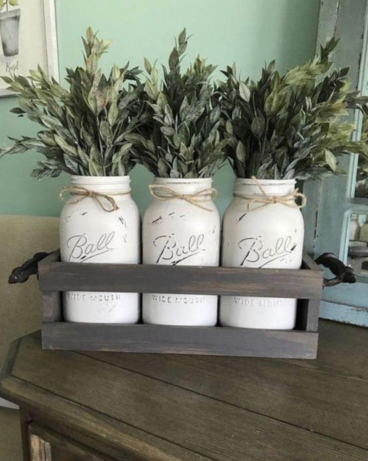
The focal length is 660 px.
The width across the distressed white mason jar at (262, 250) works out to 9.0 cm.
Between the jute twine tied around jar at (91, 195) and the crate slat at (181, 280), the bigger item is the crate slat.
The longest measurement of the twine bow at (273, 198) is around 8.2 cm.
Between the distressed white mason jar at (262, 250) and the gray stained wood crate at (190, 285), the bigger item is the gray stained wood crate.
